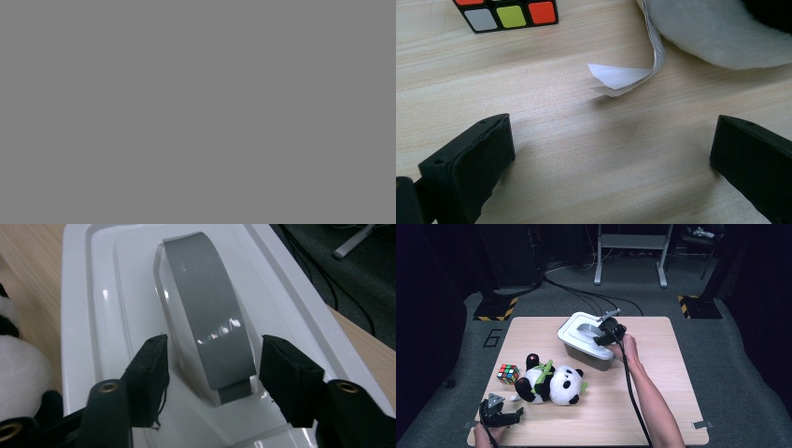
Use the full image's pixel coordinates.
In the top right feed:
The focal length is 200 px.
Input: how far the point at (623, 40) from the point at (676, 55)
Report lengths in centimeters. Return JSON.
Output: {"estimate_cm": 3.4}
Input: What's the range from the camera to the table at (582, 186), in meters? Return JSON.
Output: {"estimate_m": 0.092}
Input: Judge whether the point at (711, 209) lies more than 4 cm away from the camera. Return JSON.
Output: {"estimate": true}
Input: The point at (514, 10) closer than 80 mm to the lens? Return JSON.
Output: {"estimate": false}
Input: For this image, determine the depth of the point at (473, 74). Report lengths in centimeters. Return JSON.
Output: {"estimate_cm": 11.8}
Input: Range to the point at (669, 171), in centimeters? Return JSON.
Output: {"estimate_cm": 9.5}
